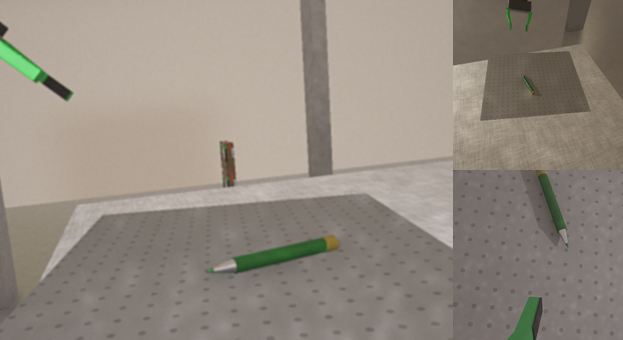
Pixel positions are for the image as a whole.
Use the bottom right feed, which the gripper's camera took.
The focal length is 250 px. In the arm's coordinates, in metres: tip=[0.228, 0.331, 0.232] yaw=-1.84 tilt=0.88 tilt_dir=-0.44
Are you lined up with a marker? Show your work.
Marker: pixel (553, 205)
Spot straight below the gripper: (561, 330)
Error right in the image ~ -0.023 m
Error up in the image ~ 0.185 m
Image right, in the arm's axes = (cos(yaw), sin(yaw)) = (cos(-1.84), sin(-1.84)) = (-0.266, -0.964)
Image up, in the arm's axes = (-sin(yaw), cos(yaw)) = (0.964, -0.266)
Move = error right * image right + error up * image up = -0.023 * (-0.266, -0.964) + 0.185 * (0.964, -0.266) = (0.184, -0.027) m
New position = tip + move = (0.228, 0.331) + (0.184, -0.027) = (0.412, 0.304) m
Distance to move = sqrt(0.184**2 + (-0.027)**2) = 0.186 m
Lined up (within 0.02 m)? 0.186 >= 0.02, so no
